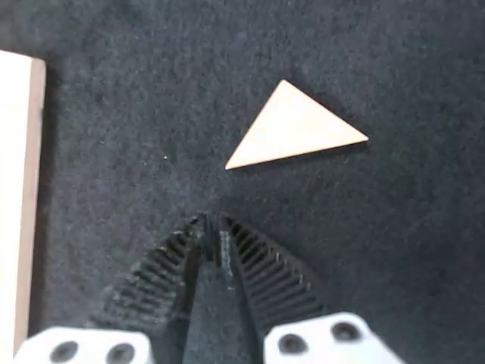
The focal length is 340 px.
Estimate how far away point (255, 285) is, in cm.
9.4
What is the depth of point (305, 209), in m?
0.13
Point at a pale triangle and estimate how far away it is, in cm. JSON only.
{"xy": [294, 129], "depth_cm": 11.7}
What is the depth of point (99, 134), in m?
0.12
